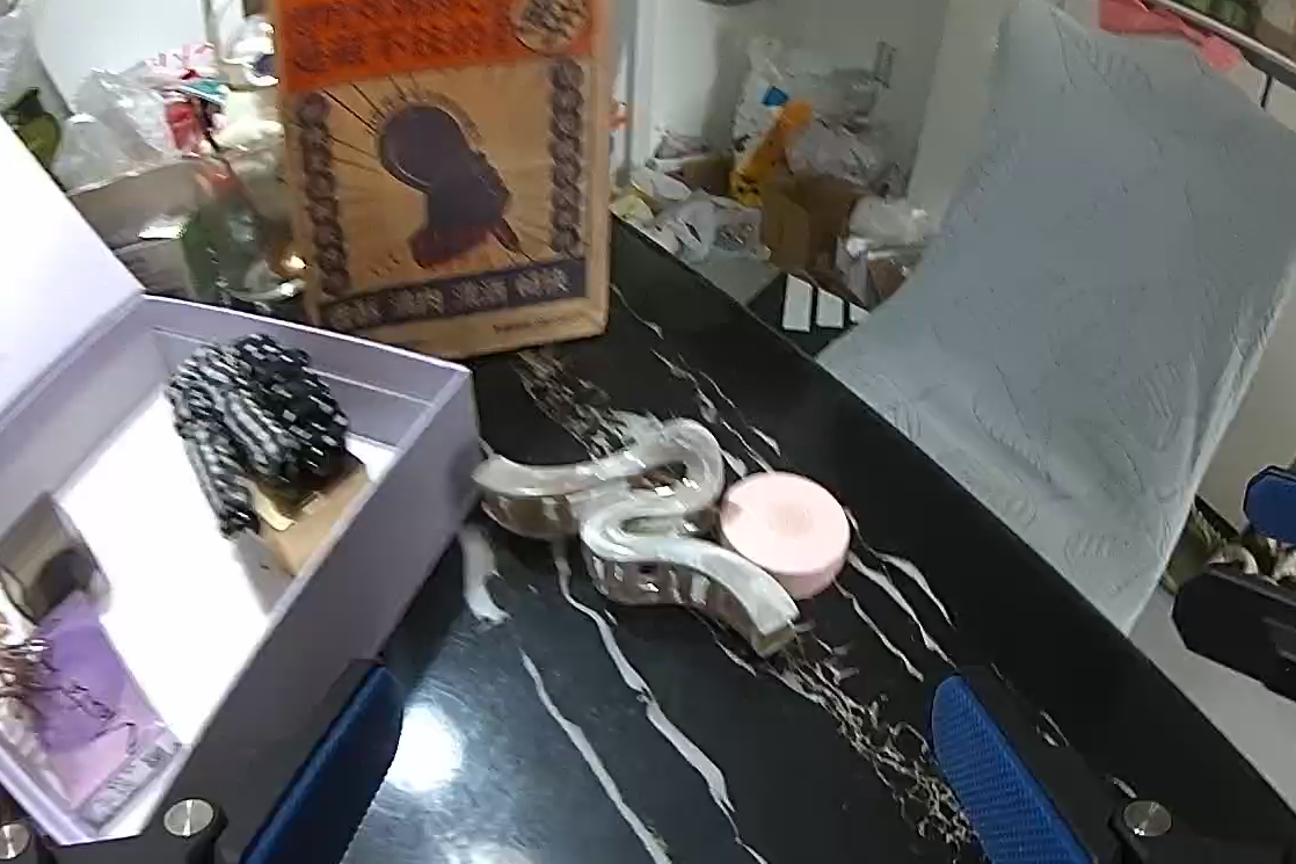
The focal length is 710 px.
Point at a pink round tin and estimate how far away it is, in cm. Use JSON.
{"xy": [787, 532], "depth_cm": 26.4}
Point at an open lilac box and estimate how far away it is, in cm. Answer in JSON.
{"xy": [387, 498], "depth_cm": 22.8}
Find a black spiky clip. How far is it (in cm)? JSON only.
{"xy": [260, 416], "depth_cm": 22.2}
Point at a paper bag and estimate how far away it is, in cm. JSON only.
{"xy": [445, 126], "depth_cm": 27.8}
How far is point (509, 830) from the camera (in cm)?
20.0
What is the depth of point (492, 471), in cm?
26.3
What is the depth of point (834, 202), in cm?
168.7
